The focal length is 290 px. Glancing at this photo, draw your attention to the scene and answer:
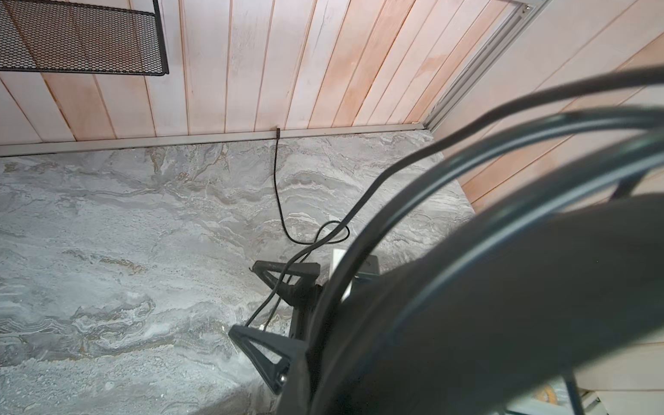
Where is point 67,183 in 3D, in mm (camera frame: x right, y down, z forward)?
(-458, -40, 473)

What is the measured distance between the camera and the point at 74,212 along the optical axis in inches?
18.05

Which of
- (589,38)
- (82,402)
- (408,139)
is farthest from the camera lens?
(408,139)

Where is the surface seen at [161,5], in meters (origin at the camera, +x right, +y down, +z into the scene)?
(-0.253, -0.280, 0.407)

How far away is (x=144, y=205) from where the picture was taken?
1.649ft

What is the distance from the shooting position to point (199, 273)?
488mm

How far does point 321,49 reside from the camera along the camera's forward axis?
57.6cm

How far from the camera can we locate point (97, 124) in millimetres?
517

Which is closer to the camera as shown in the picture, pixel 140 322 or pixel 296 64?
pixel 140 322

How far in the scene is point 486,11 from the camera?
2.149ft

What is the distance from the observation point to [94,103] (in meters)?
0.48

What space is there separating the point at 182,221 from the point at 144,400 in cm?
25.8

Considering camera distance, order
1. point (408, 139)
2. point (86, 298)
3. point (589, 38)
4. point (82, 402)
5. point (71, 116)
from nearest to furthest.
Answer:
point (82, 402) → point (86, 298) → point (71, 116) → point (589, 38) → point (408, 139)

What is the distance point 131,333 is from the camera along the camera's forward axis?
16.53 inches

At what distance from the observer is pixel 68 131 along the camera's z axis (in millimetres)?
506

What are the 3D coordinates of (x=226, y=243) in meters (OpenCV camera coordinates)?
(-0.197, 0.062, 0.527)

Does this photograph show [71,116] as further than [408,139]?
No

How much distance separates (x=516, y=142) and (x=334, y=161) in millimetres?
643

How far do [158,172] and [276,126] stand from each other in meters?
0.28

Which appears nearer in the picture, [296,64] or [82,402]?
[82,402]

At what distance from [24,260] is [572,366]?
0.62 meters

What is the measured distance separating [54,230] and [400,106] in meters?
0.80

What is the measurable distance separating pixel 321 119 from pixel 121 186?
46.5 cm
